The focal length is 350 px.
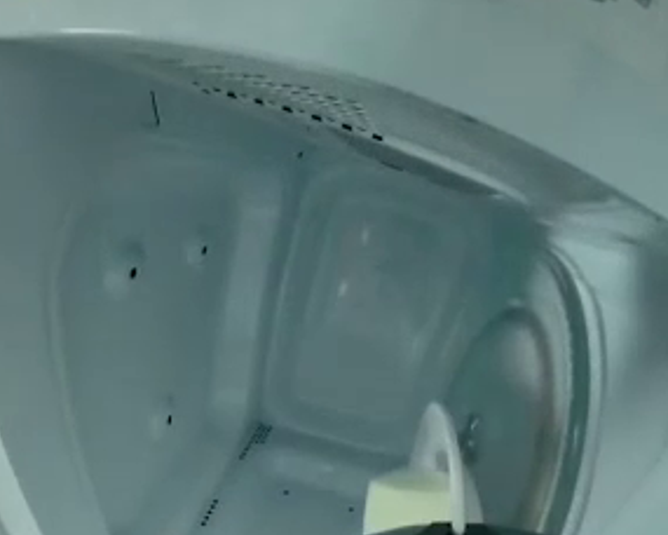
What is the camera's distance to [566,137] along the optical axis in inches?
1.68

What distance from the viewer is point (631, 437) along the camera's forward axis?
0.222ft

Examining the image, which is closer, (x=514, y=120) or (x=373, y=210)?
(x=514, y=120)

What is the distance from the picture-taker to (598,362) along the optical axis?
3.69 inches

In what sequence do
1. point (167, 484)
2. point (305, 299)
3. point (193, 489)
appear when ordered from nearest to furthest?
point (167, 484), point (193, 489), point (305, 299)

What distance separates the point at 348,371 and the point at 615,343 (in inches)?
10.37

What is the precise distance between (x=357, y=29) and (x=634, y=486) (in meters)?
0.119

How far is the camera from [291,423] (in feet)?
1.169

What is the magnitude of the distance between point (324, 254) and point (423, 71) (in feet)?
0.864

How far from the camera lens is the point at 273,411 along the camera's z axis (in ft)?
1.174

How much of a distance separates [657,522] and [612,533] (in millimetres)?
14

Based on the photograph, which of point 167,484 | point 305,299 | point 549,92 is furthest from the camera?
point 305,299

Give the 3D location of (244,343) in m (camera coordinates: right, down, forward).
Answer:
(-0.079, 0.064, 0.316)

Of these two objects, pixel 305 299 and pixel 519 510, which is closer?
pixel 519 510

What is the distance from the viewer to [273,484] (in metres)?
0.307

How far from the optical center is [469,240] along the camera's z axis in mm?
269

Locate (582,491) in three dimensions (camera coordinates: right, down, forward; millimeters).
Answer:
(76, 71, 78)

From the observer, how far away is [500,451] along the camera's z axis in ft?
0.482

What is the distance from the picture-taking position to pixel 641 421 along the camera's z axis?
0.220 ft

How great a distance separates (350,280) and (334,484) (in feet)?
0.669

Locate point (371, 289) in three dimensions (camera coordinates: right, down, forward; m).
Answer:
(0.031, 0.019, 0.305)

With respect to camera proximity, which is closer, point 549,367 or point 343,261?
point 549,367

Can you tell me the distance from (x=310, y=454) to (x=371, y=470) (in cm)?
6.6
